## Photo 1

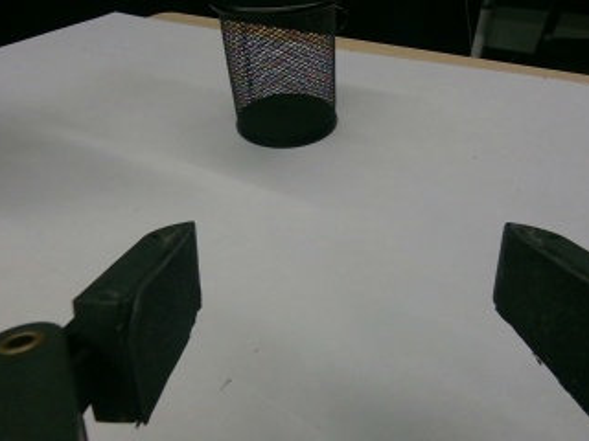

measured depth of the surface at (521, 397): 0.15 meters
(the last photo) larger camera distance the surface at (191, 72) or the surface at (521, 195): the surface at (191, 72)
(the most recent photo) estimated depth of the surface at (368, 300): 0.20 meters
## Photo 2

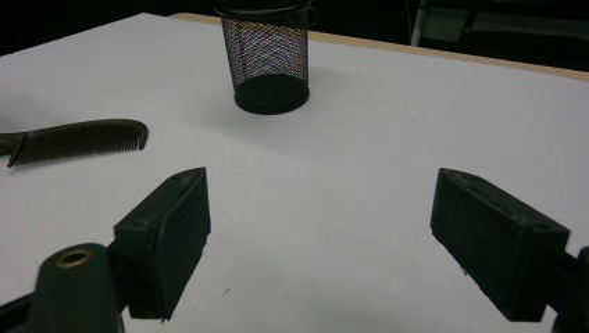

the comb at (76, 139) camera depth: 0.28 meters
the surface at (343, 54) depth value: 0.41 meters
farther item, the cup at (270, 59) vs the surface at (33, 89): the surface at (33, 89)
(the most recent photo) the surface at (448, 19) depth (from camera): 1.47 meters
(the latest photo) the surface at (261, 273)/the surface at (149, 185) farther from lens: the surface at (149, 185)
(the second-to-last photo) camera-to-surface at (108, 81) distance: 0.42 meters
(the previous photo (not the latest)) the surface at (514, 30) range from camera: 1.46 meters
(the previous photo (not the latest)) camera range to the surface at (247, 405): 0.16 meters
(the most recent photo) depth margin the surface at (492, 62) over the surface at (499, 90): 0.11 meters
